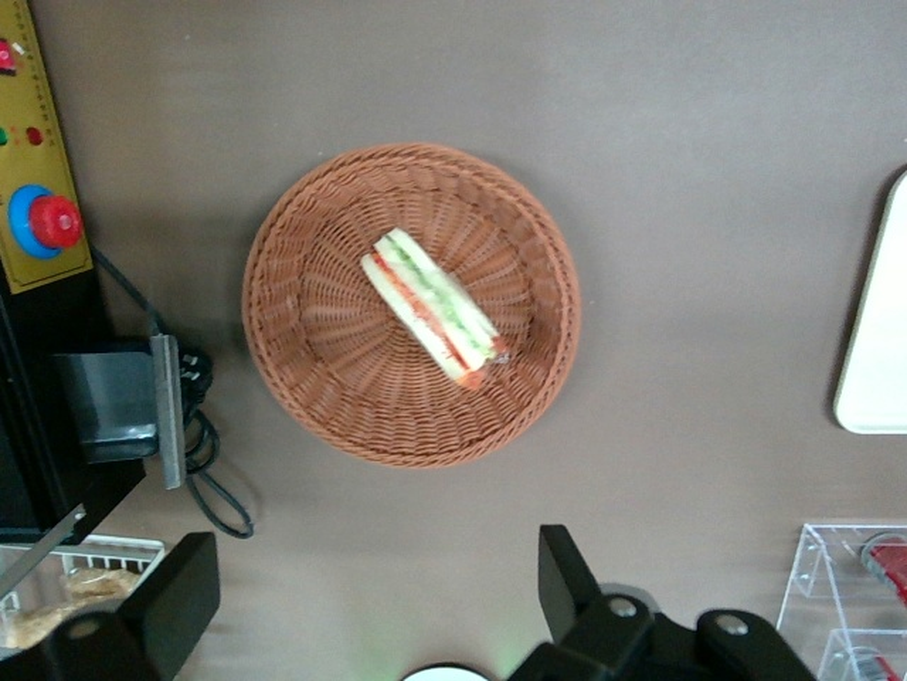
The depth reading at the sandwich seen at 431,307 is 43.8 cm.
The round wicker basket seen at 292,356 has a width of 29.2 cm.
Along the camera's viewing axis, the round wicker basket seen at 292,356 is 52.0 cm out.
